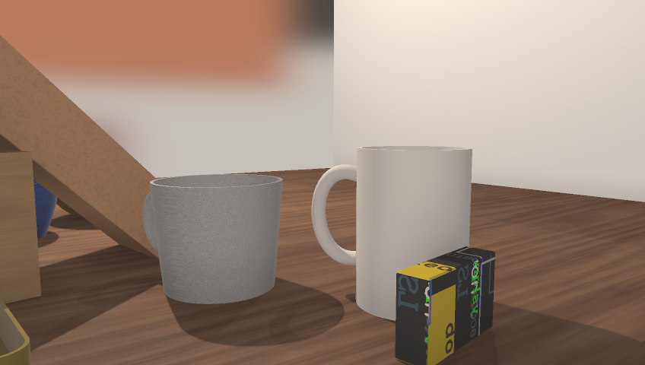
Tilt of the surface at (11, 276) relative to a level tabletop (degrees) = 90°
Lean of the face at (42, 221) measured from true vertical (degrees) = 19°
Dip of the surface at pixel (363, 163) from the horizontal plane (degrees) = 90°
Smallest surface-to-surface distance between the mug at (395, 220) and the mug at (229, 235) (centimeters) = 2.2 cm
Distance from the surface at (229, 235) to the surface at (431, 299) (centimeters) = 13.6 cm
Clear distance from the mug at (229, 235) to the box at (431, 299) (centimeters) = 11.3 cm
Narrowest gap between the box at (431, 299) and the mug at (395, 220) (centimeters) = 0.4 cm
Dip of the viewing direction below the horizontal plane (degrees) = 6°
